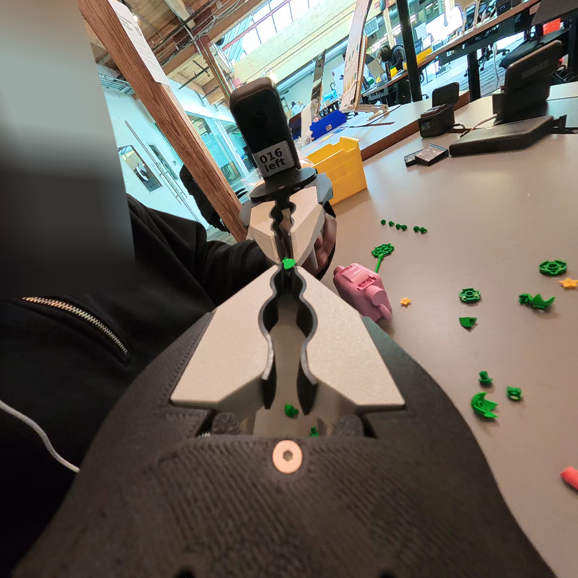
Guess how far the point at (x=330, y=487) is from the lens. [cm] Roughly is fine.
About 5cm

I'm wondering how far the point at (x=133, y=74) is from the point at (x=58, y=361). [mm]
About 2062mm

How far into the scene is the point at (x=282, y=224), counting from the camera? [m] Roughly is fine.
About 0.23m

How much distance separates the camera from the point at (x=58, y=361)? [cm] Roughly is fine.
About 20cm

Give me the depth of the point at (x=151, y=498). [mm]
About 44mm

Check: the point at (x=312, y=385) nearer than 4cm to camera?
No

